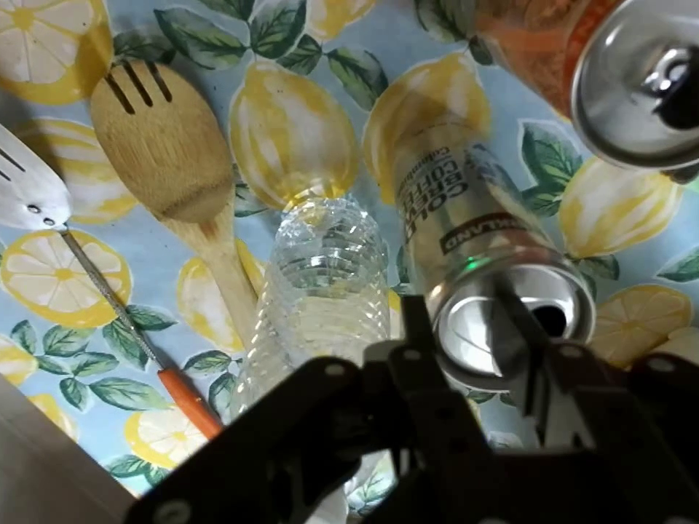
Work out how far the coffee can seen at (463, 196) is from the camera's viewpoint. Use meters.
0.206
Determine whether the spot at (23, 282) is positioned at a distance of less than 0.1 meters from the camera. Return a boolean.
false
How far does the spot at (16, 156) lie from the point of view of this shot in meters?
0.283
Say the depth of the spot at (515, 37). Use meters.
0.199
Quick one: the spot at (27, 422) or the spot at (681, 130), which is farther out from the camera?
spot at (27, 422)
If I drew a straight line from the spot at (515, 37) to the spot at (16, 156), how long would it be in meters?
0.250
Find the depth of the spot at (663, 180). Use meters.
0.309
